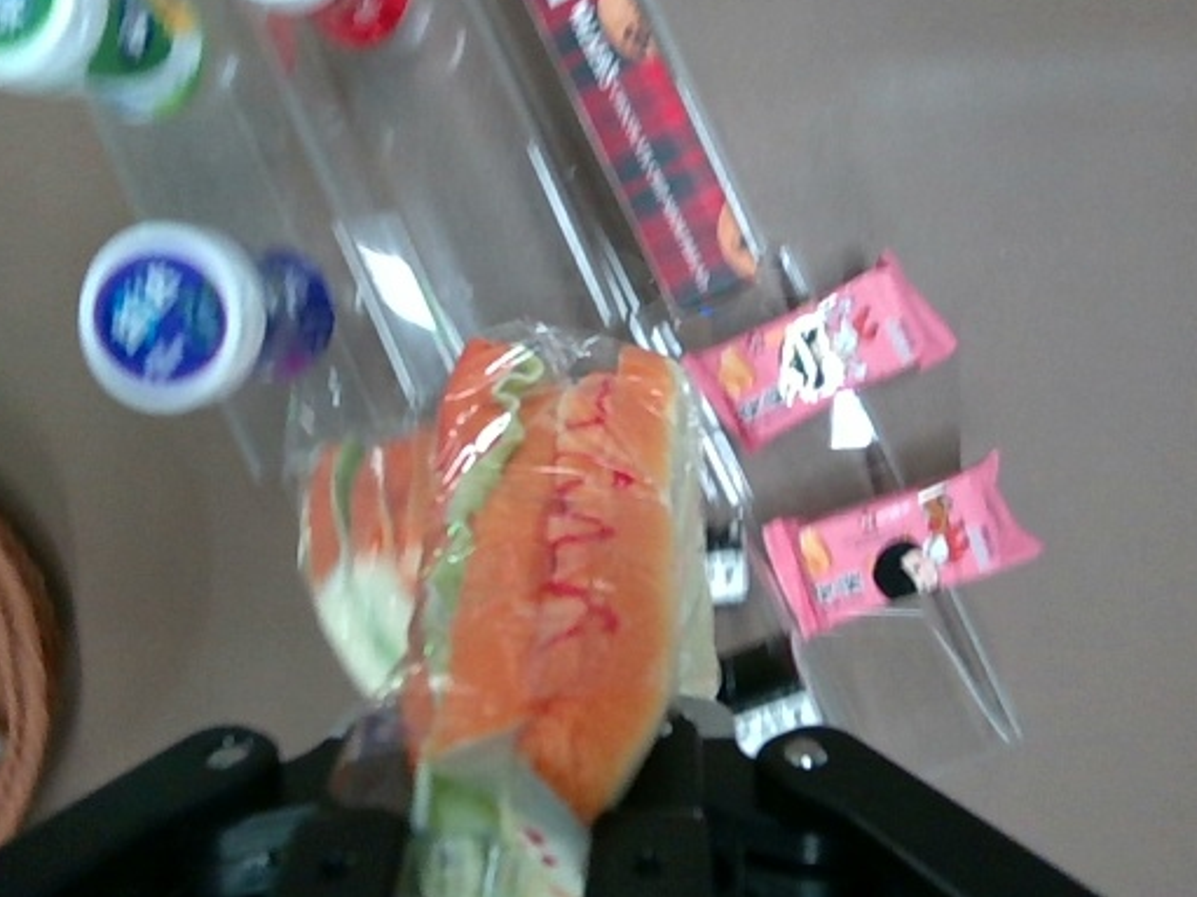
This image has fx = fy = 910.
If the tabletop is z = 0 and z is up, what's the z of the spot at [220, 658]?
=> 0.0 in
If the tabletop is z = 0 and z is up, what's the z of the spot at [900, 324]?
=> 2.6 in
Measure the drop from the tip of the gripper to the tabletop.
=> 13.7 in
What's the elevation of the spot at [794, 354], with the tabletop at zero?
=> 2.6 in
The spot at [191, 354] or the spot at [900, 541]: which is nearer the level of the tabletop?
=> the spot at [900, 541]
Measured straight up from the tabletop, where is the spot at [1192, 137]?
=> 0.0 in
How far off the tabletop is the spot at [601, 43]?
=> 4.4 in
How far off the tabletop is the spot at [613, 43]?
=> 4.4 in
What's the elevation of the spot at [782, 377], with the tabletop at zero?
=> 2.6 in
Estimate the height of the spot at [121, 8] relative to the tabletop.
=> 7.9 in
